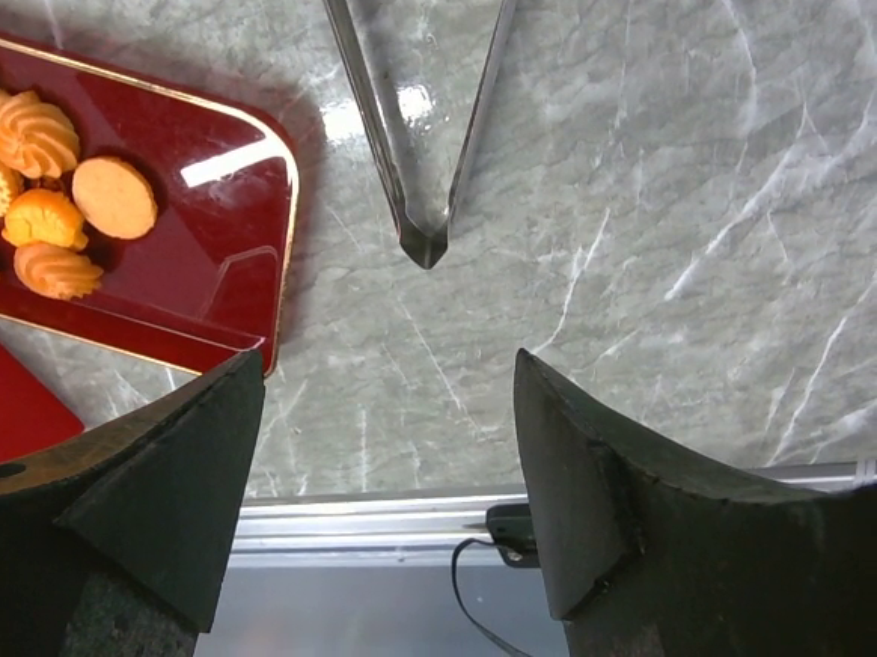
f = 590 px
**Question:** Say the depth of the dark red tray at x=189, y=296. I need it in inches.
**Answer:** approx. 12.7 inches

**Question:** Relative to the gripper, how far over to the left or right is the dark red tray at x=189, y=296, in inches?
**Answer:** 4.5 inches left

